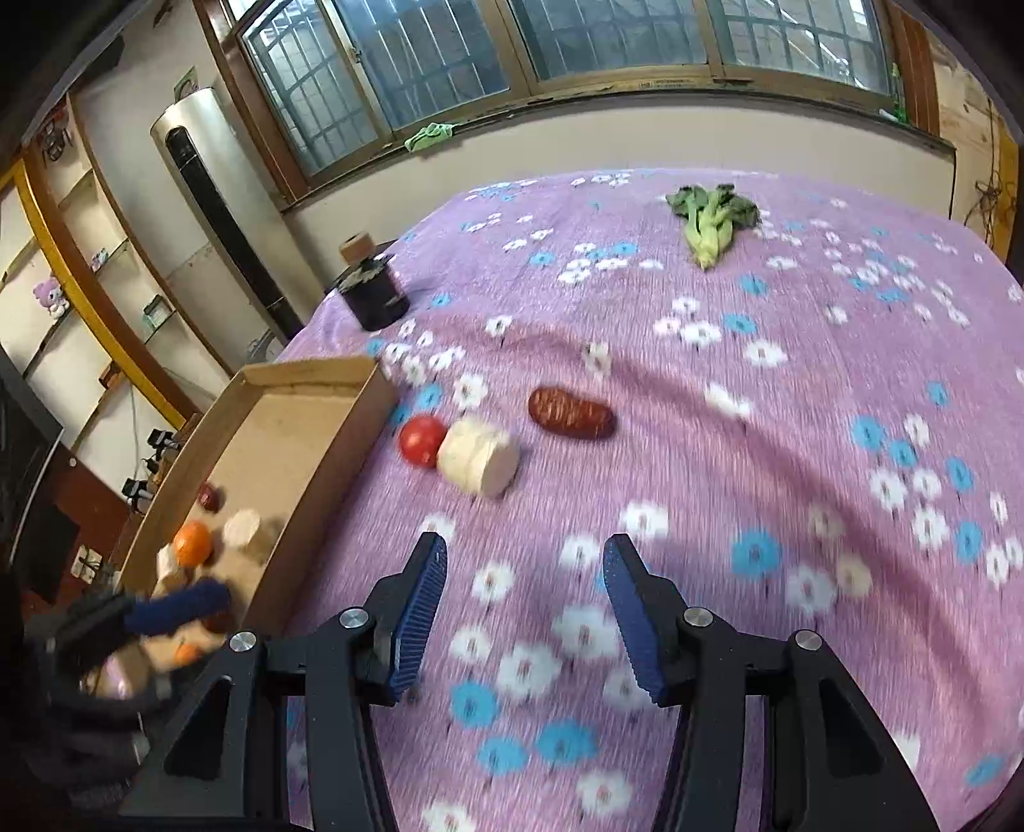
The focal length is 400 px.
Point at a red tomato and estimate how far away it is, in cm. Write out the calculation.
Location: (421, 437)
Edges: (412, 464), (429, 414)
Apparent size = sqrt((429 - 412)^2 + (464 - 414)^2) = 53 px
True size ≈ 2.9 cm
Distance = focal length * true size / apparent size = 400 * 2.9 / 53 = 21.9 cm
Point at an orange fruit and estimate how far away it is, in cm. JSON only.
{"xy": [193, 541], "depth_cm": 20.3}
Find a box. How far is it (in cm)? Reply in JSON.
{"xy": [289, 434], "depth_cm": 28.3}
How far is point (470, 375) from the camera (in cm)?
24.5
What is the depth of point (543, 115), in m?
0.905
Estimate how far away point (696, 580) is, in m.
0.142
